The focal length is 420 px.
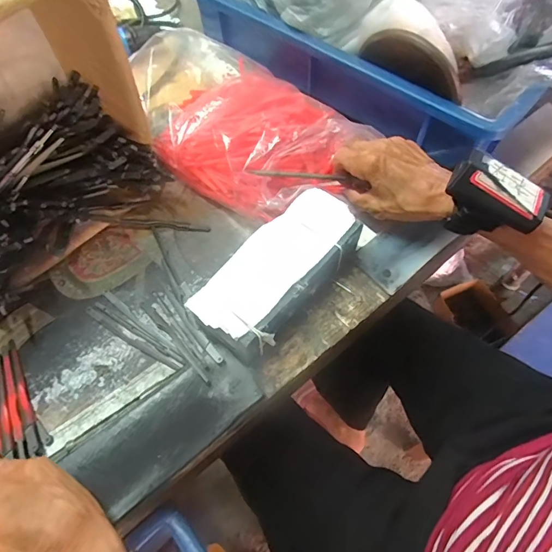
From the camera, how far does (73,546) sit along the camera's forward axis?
0.737ft

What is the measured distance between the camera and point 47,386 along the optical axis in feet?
1.090

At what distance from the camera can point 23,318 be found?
0.363 meters

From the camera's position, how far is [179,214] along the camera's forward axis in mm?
422

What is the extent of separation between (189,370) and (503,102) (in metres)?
0.368

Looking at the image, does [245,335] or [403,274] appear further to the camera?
[403,274]

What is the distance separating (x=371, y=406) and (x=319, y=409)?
153mm

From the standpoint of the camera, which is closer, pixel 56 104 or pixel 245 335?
pixel 245 335

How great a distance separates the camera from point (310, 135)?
1.306ft

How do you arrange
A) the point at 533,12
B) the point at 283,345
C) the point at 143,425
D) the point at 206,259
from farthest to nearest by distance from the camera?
the point at 533,12
the point at 206,259
the point at 283,345
the point at 143,425

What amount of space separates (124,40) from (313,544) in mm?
624

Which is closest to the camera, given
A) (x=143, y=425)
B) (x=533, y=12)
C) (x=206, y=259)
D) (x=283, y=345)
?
(x=143, y=425)

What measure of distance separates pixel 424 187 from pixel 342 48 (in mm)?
197

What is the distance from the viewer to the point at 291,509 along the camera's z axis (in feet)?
1.514

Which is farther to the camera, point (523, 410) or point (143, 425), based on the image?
point (523, 410)

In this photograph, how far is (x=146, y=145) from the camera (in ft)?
1.248

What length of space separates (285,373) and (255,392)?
0.032m

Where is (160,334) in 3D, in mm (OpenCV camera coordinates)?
(-96, 49, 352)

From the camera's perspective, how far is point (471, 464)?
1.273ft

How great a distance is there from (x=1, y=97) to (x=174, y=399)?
1.026 feet

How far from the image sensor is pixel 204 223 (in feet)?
1.366

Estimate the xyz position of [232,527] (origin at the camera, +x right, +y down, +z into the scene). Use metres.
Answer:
(-0.086, 0.493, 0.825)

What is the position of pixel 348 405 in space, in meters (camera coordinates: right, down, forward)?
(0.135, 0.240, 0.784)
